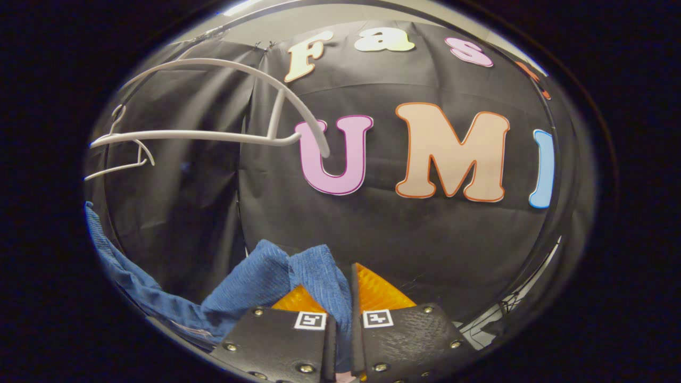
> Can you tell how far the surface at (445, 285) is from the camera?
Looks like 17.5 inches.
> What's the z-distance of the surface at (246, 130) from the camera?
Roughly 26.8 inches from the viewpoint.
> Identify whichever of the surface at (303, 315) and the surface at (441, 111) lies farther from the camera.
The surface at (441, 111) is further away.
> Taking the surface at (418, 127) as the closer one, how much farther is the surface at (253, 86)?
Something like 10.1 inches.
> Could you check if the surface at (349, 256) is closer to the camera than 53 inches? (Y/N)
Y.
